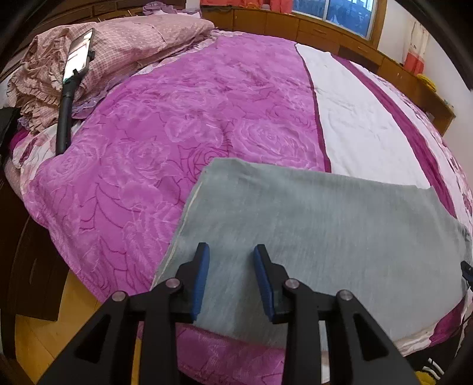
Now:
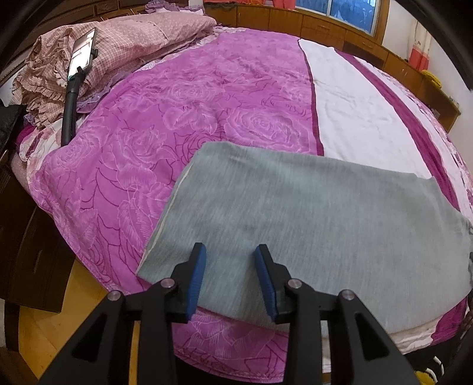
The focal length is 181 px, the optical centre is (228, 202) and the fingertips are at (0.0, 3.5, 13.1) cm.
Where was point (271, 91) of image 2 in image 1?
[274, 100]
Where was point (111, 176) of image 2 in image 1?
[113, 193]
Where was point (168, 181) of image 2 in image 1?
[175, 200]
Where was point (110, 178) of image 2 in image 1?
[112, 196]
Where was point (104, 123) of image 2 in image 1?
[102, 132]
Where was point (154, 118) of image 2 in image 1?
[155, 128]
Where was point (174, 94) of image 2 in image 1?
[175, 101]
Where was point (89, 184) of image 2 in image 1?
[89, 201]
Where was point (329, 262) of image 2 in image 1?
[341, 281]
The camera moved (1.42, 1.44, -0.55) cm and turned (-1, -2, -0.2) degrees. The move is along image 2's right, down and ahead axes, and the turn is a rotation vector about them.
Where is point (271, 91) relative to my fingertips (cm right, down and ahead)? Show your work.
In image 1: (274, 100)
Lens distortion: large, but it has little effect on this depth
With the camera's turn undone = (274, 100) rotated by (1, 2, 0.2) degrees = (282, 95)
Shift in x = 282 − 271 = 11 px
Pixels from centre = 282 − 228 = 54 px
Depth = (focal length × move right − pixels from centre × move ahead) / shift = (181 × 1.42 − 54 × (-0.55)) / 11 = (257.02 − (-29.7)) / 11 = 286.72 / 11 = 26.1 cm
Right of the camera ≈ 7.3 cm
Down from the camera ≈ -18.8 cm
From the fingertips = (right, down, depth) − fingertips = (7.3, -18.8, 26.1) − (0.0, 3.5, 13.1) = (7.3, -22.3, 13.0) cm
Would closing now pinch that exact spot? no
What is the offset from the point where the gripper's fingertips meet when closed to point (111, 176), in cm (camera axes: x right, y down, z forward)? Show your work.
In image 1: (113, 193)
Lens distortion: too large to triangulate
Depth by eye ≈ 14.6 cm
Right of the camera ≈ -11.2 cm
Down from the camera ≈ -2.5 cm
From the fingertips = (right, down, depth) − fingertips = (-11.2, -2.5, 14.6) − (0.0, 3.5, 13.1) = (-11.2, -6.0, 1.5) cm
Would closing now pinch that exact spot? no
